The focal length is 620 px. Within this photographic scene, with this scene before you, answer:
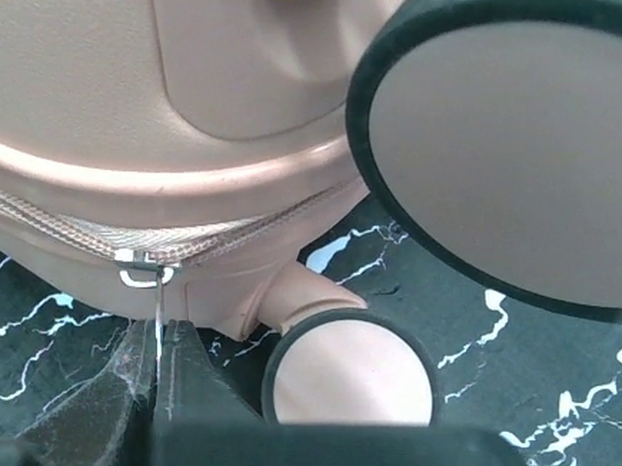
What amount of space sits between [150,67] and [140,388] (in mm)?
52

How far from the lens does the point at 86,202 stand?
11.9 centimetres

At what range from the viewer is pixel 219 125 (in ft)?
0.37

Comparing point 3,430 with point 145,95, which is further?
point 3,430

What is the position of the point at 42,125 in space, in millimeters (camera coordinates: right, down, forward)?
(-51, -21, 111)

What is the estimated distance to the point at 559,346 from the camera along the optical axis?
26.0 centimetres

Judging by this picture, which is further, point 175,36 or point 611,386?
point 611,386

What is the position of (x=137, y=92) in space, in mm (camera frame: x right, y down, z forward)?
(-29, -24, 103)

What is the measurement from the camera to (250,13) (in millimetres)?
99

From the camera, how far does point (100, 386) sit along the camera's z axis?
94mm

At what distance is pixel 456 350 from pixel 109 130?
18.4 cm

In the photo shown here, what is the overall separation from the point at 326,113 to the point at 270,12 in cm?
2.8

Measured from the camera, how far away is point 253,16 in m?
0.10

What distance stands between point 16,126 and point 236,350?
0.15 meters

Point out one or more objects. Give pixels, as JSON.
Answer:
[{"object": "wheels", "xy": [575, 147]}]

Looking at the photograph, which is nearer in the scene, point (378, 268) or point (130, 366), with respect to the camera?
point (130, 366)

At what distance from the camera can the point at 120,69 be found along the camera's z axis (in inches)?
3.93

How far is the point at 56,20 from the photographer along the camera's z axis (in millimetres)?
94
